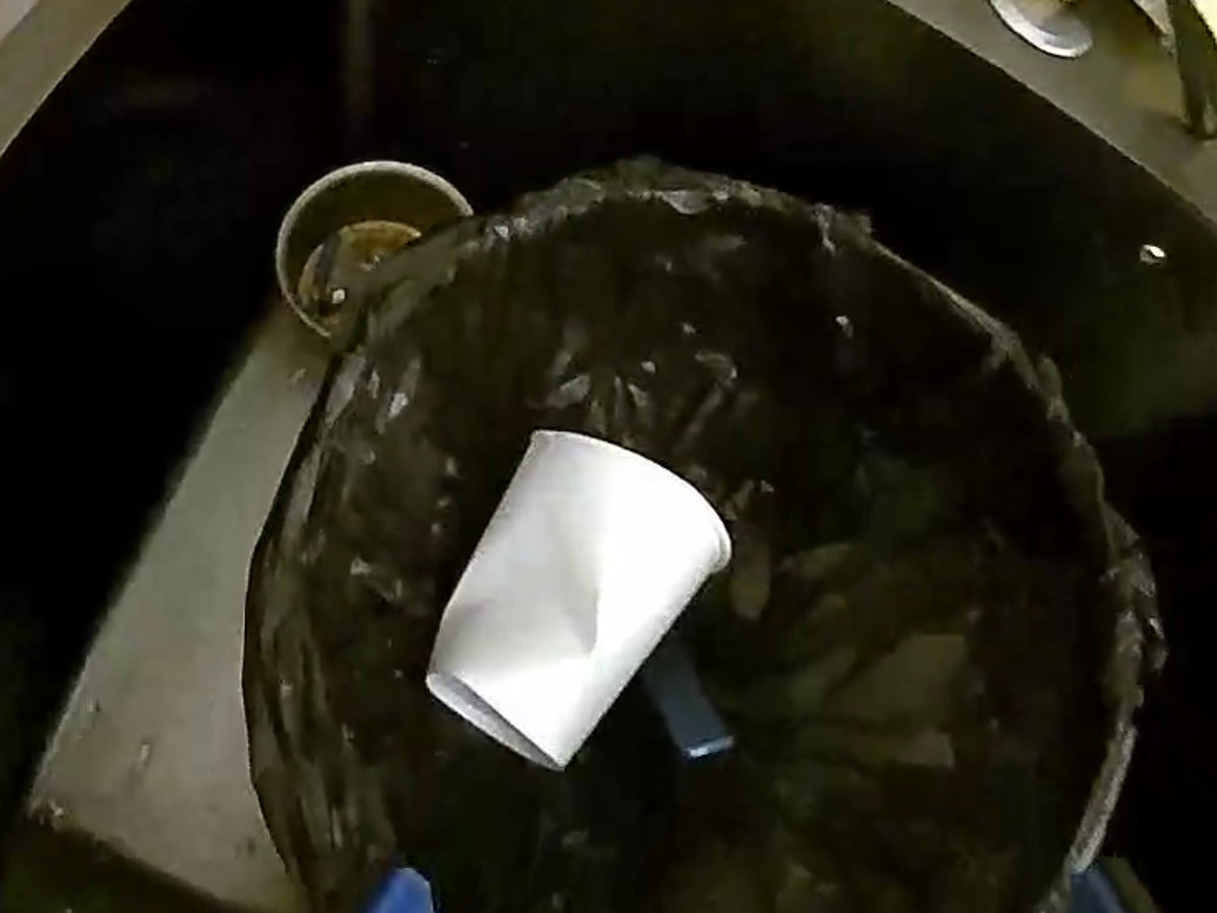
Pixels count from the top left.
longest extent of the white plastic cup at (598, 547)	9 centimeters
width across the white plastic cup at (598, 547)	6 centimeters
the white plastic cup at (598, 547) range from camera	30 centimeters
